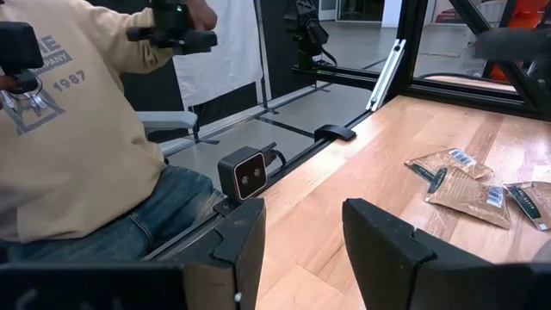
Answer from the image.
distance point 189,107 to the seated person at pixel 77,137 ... 1.59 m
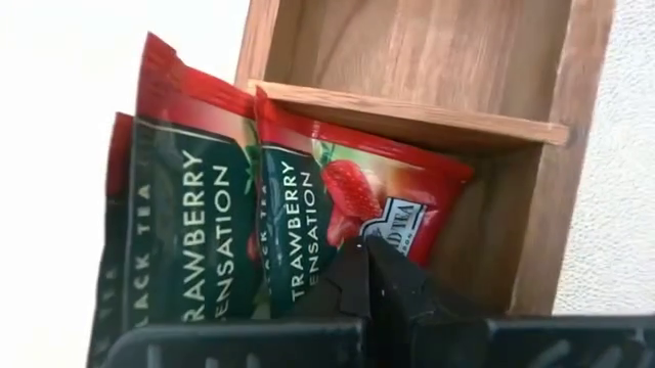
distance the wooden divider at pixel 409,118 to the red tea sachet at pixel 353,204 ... 0.03 m
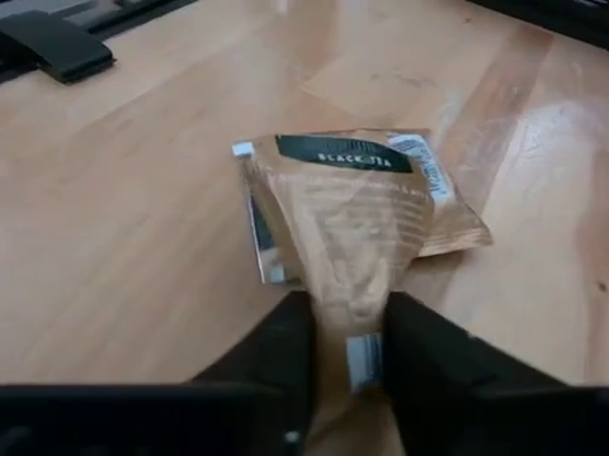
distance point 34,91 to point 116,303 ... 0.10 m
